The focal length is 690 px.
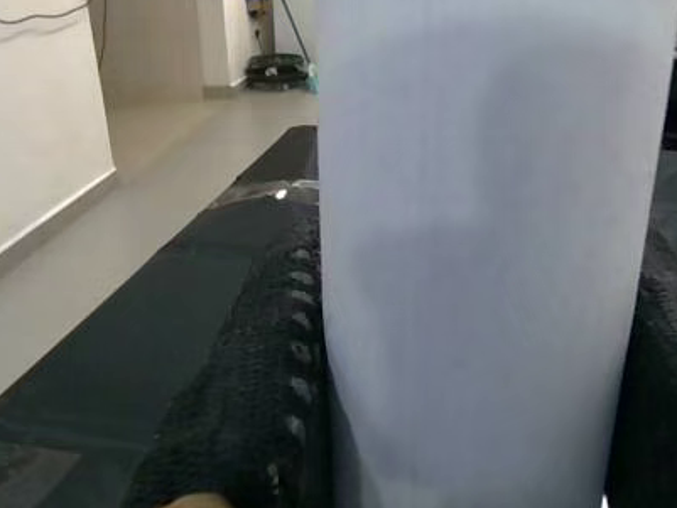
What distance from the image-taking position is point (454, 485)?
6.7 centimetres

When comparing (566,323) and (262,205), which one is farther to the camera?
(262,205)

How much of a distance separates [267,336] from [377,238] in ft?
0.051

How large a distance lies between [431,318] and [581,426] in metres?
0.020

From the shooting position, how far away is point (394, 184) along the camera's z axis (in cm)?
5.9

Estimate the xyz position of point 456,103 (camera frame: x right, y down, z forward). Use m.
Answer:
(0.010, -0.012, 0.055)

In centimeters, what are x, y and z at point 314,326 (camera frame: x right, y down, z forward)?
(-0.2, 0.7, 7.1)

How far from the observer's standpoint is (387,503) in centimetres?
7.1

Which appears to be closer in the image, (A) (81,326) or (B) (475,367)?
(B) (475,367)

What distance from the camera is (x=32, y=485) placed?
15.19 inches

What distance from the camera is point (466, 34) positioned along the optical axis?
0.054m

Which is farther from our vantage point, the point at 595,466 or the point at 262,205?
the point at 262,205

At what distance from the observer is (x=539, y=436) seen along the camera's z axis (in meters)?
0.065

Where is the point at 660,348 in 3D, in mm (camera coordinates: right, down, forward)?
(32, 9, 65)

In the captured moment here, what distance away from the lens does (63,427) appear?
424mm

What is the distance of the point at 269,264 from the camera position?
0.260ft

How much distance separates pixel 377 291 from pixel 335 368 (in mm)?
11

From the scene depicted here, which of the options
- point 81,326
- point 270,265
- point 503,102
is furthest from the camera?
point 81,326

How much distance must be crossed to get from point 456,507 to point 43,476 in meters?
0.376

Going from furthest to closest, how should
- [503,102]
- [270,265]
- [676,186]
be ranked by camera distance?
[676,186], [270,265], [503,102]

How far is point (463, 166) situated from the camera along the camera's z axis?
2.21 inches

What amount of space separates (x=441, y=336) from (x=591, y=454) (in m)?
0.023

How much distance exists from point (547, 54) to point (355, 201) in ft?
0.069
